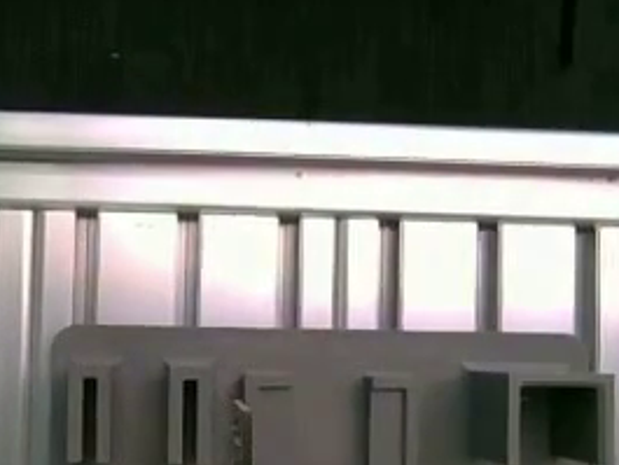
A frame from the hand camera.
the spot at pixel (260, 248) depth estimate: 14.3 in
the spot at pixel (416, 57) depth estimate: 48.6 in
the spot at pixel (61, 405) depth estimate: 13.2 in
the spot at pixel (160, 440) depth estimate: 13.4 in
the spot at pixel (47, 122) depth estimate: 13.9 in
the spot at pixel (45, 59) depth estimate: 45.6 in
